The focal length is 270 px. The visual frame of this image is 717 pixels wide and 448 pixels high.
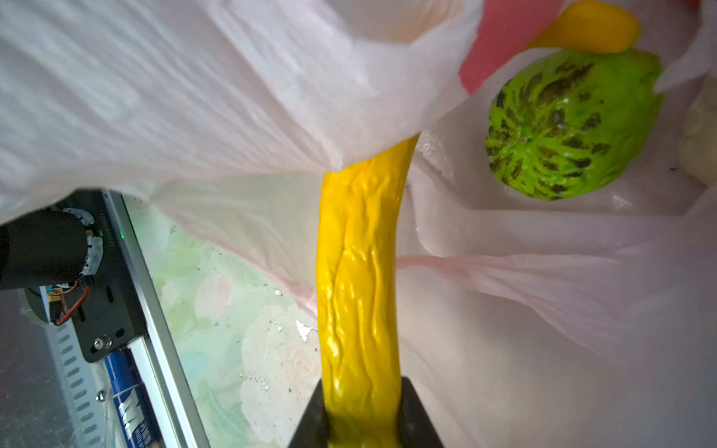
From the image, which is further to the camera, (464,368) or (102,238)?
(102,238)

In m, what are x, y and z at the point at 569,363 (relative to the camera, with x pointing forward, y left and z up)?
(0.167, -0.132, -0.082)

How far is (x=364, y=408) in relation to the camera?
7.1cm

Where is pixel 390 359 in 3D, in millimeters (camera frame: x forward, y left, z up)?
(73, -9, -35)

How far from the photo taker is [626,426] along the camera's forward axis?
0.158 m

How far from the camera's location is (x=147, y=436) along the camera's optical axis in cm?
22.9

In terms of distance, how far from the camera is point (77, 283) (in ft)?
0.819

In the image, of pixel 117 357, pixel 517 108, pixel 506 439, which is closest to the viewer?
pixel 517 108

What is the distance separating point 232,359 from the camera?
22.2 centimetres

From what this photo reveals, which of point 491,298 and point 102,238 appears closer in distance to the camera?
point 491,298

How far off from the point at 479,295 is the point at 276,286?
15.4cm

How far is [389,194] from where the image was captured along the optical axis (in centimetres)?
6.9

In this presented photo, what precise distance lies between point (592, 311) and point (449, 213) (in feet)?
0.335

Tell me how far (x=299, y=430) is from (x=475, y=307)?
14.7 centimetres

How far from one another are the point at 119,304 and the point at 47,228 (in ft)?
0.264

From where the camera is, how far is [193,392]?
0.753 feet

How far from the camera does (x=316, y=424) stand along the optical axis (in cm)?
7.0

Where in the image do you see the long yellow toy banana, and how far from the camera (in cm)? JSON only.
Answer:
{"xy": [360, 298], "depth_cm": 7.2}
